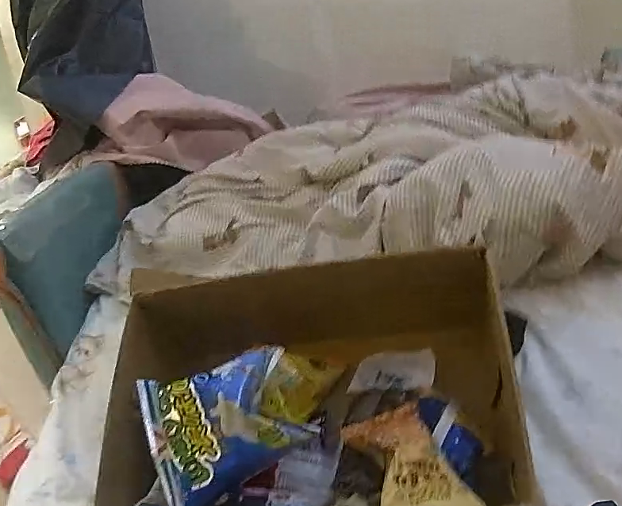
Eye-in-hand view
- the spot at pixel <278, 498> camera distance (cm): 29.6
- the spot at pixel <287, 232> vs the spot at pixel <188, 187> closest: spot at pixel <287, 232>
- the spot at pixel <286, 110> depth from viewpoint (cm): 174.0
- the spot at pixel <464, 283> ↔ the spot at pixel <278, 498> distance (cm): 20.8
